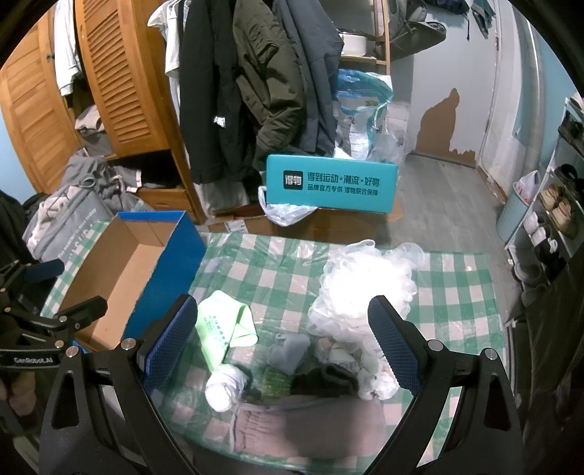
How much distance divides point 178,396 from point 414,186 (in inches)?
54.06

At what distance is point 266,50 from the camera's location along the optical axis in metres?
0.398

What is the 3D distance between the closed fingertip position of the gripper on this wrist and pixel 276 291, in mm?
267

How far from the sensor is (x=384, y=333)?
8.7cm

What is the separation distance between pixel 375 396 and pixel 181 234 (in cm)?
41.1

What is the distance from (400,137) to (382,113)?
12.5 centimetres

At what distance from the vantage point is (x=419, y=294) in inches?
13.72

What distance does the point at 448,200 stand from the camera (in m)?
1.035

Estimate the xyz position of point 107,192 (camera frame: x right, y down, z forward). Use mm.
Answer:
(-864, -219, 852)

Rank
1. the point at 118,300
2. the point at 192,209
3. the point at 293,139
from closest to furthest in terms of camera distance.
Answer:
the point at 118,300 → the point at 293,139 → the point at 192,209

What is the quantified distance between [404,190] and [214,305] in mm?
1159

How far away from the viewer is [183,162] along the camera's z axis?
83.4cm

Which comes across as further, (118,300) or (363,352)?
(118,300)

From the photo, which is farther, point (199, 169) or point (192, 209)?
point (192, 209)

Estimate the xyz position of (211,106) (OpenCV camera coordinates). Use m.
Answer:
(-0.209, -0.380, 0.557)

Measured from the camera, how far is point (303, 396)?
0.791 ft

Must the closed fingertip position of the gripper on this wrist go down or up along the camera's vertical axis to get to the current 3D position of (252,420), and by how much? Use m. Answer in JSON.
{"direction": "down", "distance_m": 0.174}

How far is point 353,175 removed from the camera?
535mm

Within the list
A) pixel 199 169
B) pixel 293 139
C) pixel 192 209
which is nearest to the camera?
pixel 293 139

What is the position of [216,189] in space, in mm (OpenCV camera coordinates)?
(-267, -189, 876)

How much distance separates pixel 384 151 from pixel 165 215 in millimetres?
550

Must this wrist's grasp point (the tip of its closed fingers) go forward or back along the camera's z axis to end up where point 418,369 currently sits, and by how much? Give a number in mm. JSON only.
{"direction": "back", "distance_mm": 72}

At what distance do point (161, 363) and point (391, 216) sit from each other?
70.2cm

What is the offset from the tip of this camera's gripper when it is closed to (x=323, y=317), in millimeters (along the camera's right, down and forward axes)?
(53, 72, 158)

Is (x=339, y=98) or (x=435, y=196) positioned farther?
(x=435, y=196)

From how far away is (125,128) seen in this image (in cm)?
70.7

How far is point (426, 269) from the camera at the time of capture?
1.214ft
